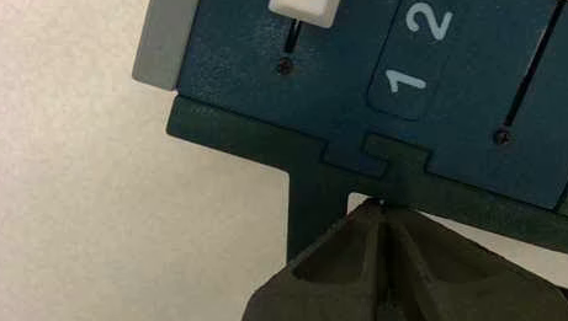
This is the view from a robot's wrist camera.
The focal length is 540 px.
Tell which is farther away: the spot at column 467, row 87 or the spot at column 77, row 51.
The spot at column 77, row 51.
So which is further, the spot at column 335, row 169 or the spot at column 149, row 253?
The spot at column 149, row 253.
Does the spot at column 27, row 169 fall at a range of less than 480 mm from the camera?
Yep.
